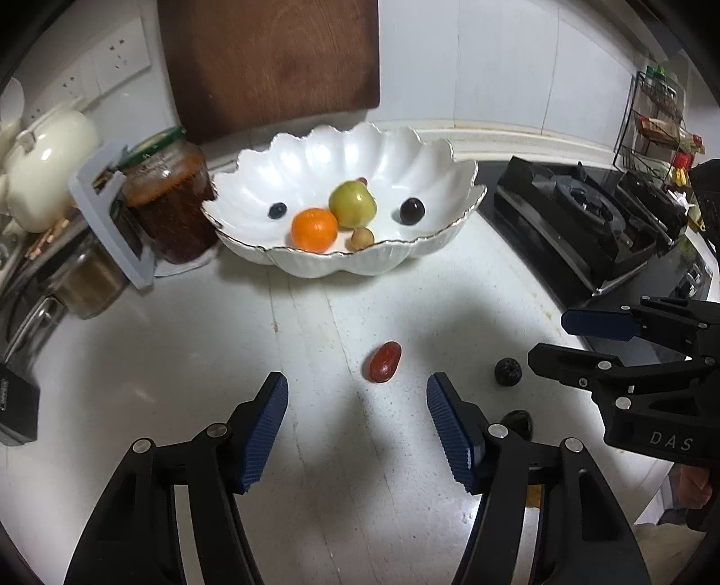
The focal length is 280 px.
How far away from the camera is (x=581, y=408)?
15.6 centimetres

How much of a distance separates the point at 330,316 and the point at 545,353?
0.16 m

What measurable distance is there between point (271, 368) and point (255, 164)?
254 mm

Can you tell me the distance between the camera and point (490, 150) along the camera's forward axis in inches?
16.86

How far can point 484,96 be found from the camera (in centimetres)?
34.6

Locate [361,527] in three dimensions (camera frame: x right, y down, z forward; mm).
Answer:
(4, 138, 131)

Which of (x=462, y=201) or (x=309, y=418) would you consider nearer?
(x=309, y=418)

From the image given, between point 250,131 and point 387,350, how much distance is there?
34.8 cm

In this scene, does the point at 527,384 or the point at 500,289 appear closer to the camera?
the point at 527,384

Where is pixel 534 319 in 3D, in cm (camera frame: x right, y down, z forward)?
(16.1, 1.3, 21.1)

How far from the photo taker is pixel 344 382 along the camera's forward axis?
0.19 meters

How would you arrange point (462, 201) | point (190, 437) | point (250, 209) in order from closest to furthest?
point (190, 437) → point (462, 201) → point (250, 209)

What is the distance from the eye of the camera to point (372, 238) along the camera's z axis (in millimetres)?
248

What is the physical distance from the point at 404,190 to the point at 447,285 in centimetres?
15.1

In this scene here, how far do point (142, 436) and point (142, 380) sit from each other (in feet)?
0.18

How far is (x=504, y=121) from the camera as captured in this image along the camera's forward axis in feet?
1.29

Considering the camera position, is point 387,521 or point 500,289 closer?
point 387,521

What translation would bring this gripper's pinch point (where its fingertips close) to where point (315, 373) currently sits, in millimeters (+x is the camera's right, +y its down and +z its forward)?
(-29, 15, 67)

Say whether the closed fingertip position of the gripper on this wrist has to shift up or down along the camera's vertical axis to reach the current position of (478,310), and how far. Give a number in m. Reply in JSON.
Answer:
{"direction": "up", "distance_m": 0.030}

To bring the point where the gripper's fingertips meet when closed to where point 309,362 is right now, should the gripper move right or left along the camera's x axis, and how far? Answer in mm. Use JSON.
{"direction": "left", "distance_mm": 34}

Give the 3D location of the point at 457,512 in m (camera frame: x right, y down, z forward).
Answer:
(0.065, 0.132, 0.130)

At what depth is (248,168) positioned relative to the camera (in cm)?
29.1

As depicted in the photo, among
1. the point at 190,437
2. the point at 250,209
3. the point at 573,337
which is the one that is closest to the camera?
the point at 190,437

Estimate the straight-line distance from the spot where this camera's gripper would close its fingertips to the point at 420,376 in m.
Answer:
0.08

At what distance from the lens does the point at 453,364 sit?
19.5 cm

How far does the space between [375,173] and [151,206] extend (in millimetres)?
279

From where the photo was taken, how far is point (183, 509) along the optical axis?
0.428 ft
